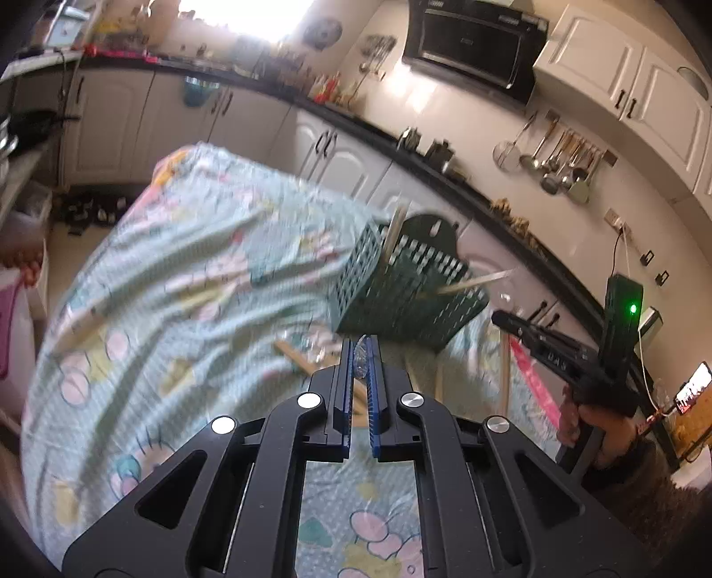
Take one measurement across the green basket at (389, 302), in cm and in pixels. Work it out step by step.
Actual span ≈ 13.7 cm
Opposite edges: (388, 339), (434, 247)
Apparent span = √((434 − 388)² + (339 − 247)²) = 103 px
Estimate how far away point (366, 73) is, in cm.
160.5
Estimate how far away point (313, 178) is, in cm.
129.7
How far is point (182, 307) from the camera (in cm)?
23.1
